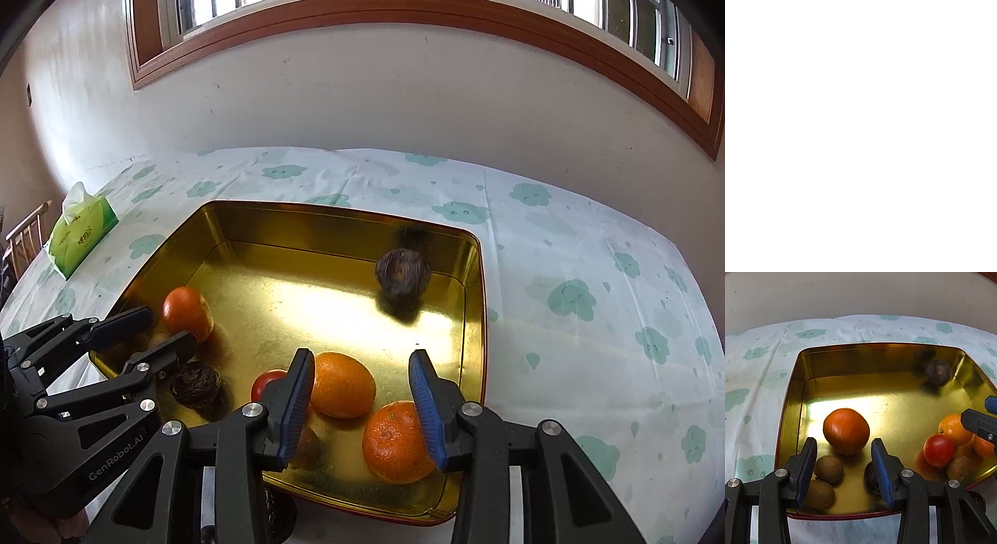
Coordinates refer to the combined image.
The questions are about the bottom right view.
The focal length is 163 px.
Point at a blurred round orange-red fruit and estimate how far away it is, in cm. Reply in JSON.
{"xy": [846, 430], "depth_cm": 12.3}
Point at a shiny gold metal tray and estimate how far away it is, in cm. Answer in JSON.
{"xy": [895, 389], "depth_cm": 20.6}
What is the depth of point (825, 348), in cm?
19.0
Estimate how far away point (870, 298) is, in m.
0.447
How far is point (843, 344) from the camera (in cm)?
18.9
